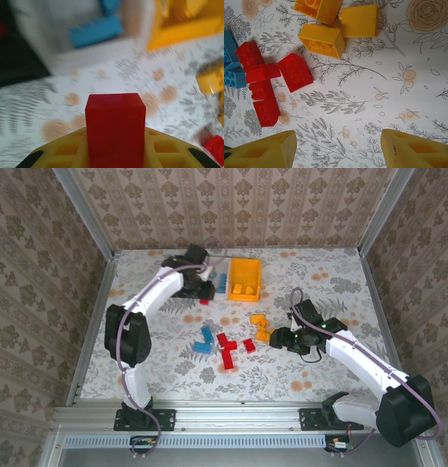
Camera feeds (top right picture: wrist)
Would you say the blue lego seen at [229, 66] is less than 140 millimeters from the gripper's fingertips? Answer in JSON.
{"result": false}

